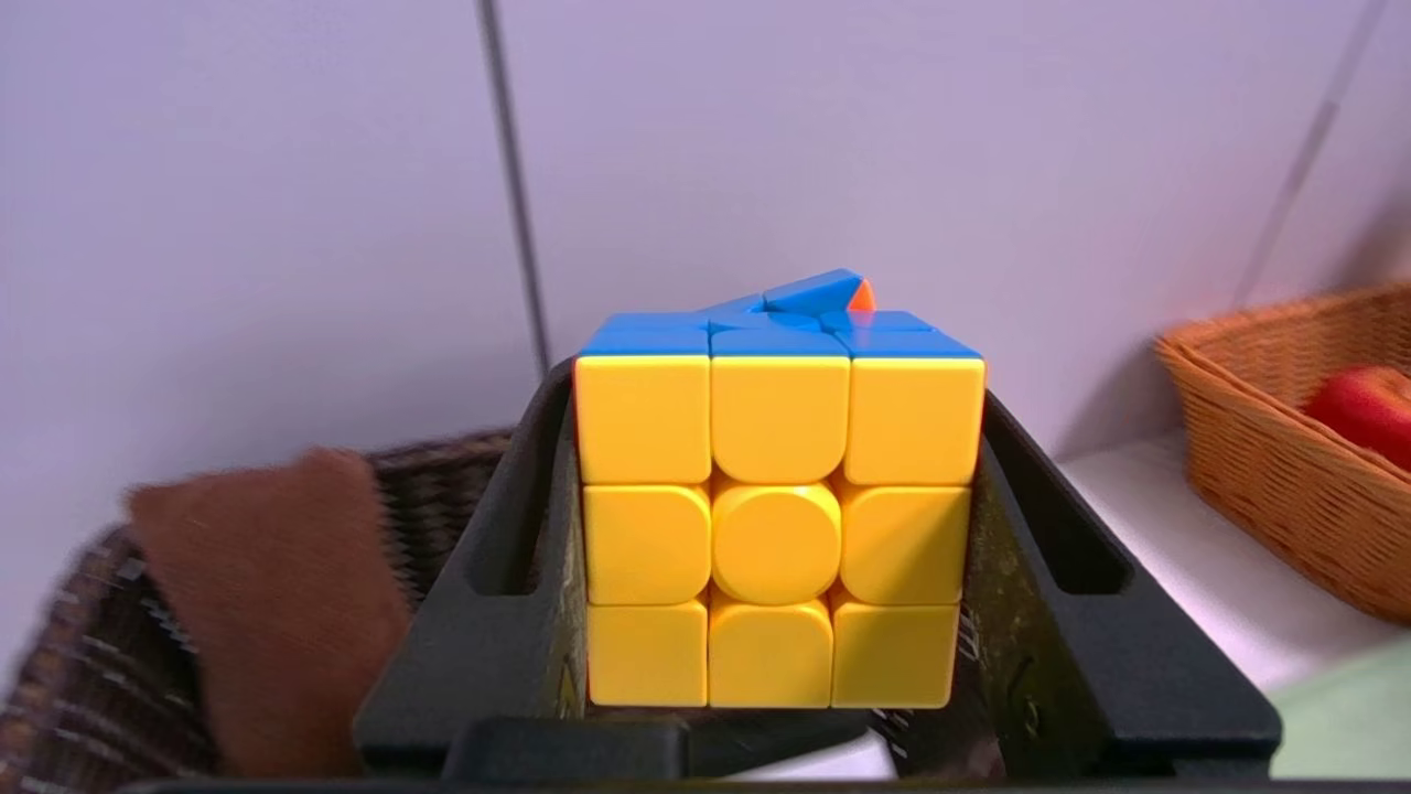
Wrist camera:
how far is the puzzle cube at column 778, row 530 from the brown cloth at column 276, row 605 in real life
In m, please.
0.175 meters
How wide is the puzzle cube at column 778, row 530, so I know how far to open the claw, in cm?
2.1 centimeters
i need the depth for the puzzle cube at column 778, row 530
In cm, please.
11.3 centimeters
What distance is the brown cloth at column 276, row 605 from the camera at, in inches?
8.3 inches
